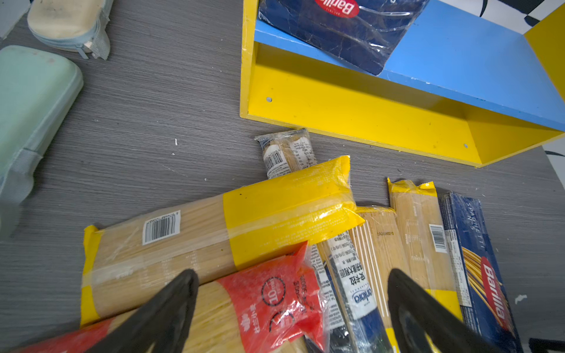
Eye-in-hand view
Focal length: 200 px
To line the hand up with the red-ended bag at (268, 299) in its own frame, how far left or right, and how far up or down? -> Left: 16 millimetres and down: 77 millimetres.
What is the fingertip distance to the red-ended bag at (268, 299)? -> 88 millimetres.
